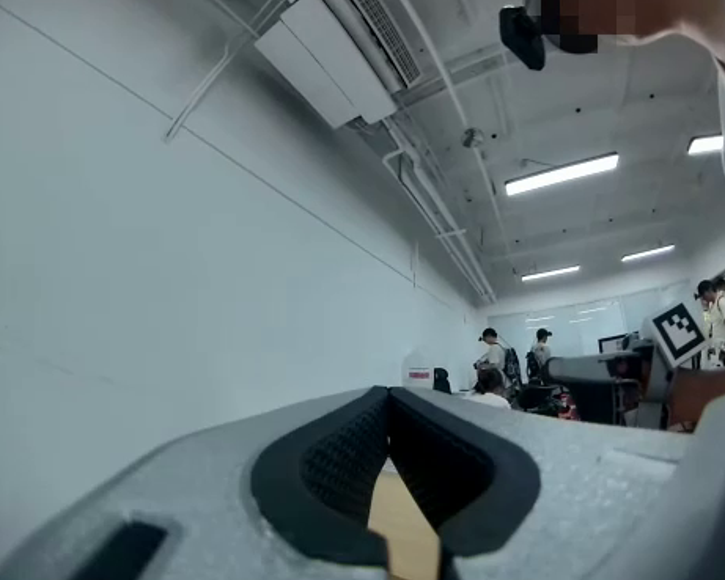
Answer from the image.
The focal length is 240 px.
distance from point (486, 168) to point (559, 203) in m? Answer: 1.70
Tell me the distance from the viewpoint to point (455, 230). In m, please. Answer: 2.60
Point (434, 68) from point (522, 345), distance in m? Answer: 5.46
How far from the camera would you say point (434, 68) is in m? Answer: 1.42
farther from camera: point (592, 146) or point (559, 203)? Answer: point (559, 203)
